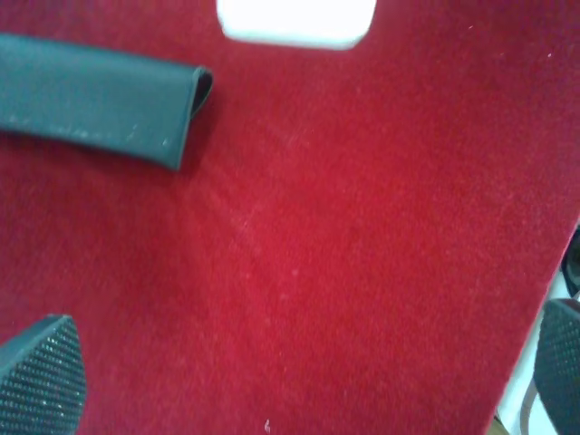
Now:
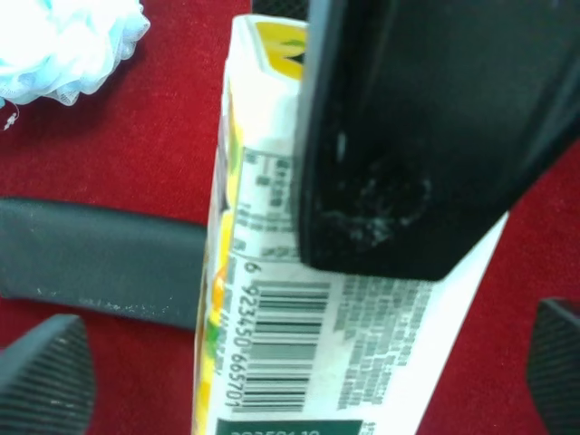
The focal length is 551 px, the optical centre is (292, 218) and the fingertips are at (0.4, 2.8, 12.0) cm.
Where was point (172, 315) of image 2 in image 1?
[135, 143]
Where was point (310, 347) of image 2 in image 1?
out of view
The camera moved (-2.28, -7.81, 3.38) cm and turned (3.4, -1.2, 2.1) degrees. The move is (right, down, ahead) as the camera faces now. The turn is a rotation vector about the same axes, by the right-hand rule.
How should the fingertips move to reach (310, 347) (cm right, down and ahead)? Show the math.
Same point in image 1: out of view, so can't triangulate
Estimated depth ≈ 11.7 cm
Right of the camera = (x − centre x) × depth ÷ focal length = (310 − 292) × 11.7 ÷ 551 = 0.4 cm
Down from the camera = (y − centre y) × depth ÷ focal length = (347 − 218) × 11.7 ÷ 551 = 2.7 cm
Offset = (right, down, depth) − fingertips = (0.4, 2.7, 11.7) − (0.4, 2.8, 12.0) = (0.0, -0.1, -0.3) cm
Is that point where the fingertips would close? yes
